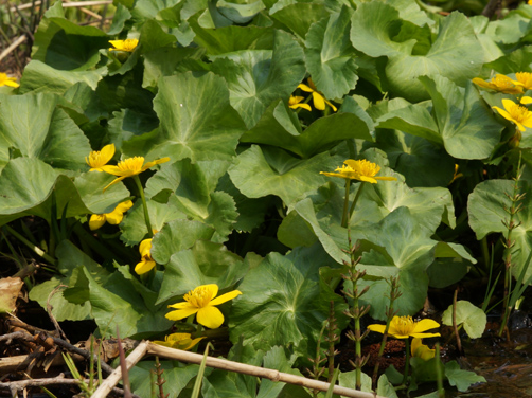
Query: From the camera, how far is the yellow flower at <201, 306> (inches)? Leave out the unit.
Result: 22.8
Query: Depth reading at the spot at pixel <403, 68> (inches)? Leave out the unit.
Result: 30.4
Query: Is the spot at pixel <141, 110> or the spot at pixel <397, 273> the nearer one?
Result: spot at pixel <397, 273>
Query: Depth to the spot at pixel <179, 86>, please. Report lengths in inches. Leave out the unit.
Result: 27.6
